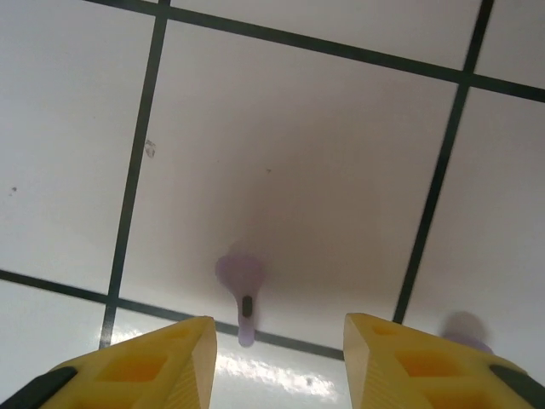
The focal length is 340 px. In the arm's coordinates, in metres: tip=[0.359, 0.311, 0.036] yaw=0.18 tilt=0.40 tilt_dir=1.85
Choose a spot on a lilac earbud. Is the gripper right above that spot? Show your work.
Lilac earbud: pixel (239, 272)
Going straight down, the gripper lands at: (282, 302)
Error right in the image ≈ -0.014 m
Error up in the image ≈ 0.012 m
Image right, in the arm's axes = (cos(yaw), sin(yaw)) = (cos(0.18), sin(0.18)) = (0.984, 0.179)
Image up, in the arm's axes = (-sin(yaw), cos(yaw)) = (-0.179, 0.984)
Move = error right · image right + error up · image up = -0.014 · (0.984, 0.179) + 0.012 · (-0.179, 0.984) = (-0.016, 0.009) m
Goal = tip + move = (0.359, 0.311) + (-0.016, 0.009) = (0.343, 0.320) m
Length of the move = √((-0.016)² + 0.009²) = 0.018 m
Lined up (within 0.02 m)? 0.018 < 0.02, so yes
